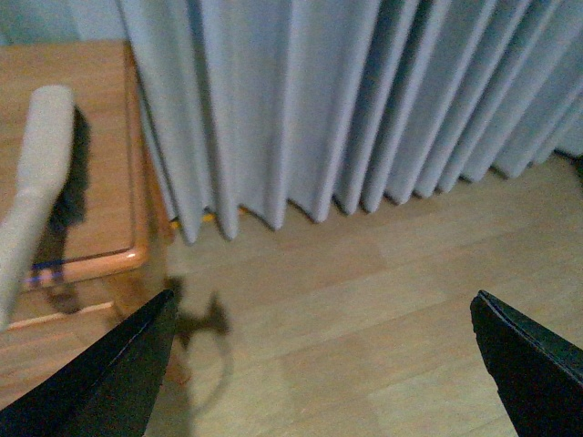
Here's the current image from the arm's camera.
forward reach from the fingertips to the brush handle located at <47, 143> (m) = 0.24
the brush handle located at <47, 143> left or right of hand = left
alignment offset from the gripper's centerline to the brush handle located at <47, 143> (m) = 0.23 to the left and 0.03 down
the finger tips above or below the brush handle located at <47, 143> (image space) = below
